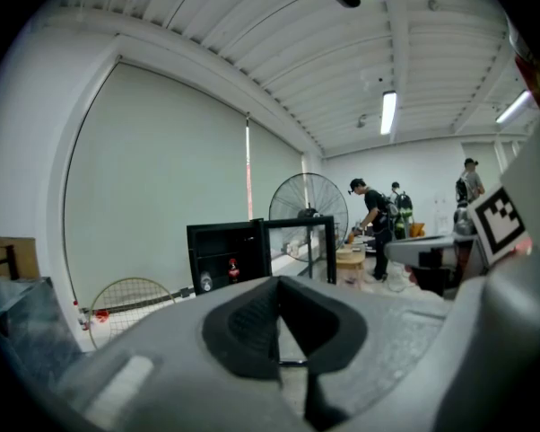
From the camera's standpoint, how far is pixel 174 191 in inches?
38.04

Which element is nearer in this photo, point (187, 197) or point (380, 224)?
point (187, 197)

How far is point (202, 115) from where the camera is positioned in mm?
1110

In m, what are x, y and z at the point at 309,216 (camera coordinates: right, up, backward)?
(0.327, -0.001, -1.108)

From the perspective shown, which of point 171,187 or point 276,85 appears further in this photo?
point 276,85

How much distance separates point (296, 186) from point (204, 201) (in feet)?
2.75

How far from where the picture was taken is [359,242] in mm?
2236

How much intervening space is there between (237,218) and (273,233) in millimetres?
849

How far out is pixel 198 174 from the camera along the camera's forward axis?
3.694ft

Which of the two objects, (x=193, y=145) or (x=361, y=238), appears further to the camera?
(x=361, y=238)

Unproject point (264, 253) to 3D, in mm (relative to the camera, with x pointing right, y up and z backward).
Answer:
(-29, -190, -670)

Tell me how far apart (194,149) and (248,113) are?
100.9 centimetres

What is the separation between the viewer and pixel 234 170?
56.56 inches

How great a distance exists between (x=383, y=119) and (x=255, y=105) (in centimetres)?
198.2

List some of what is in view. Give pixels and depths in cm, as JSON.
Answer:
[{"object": "small red-labelled soda bottle", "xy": [234, 270], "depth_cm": 86.9}, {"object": "fridge", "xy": [222, 251], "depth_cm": 83.9}]

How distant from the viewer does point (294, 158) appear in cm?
252.3

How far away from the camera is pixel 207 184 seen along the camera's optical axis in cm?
119.5

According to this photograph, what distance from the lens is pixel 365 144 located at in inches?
99.03
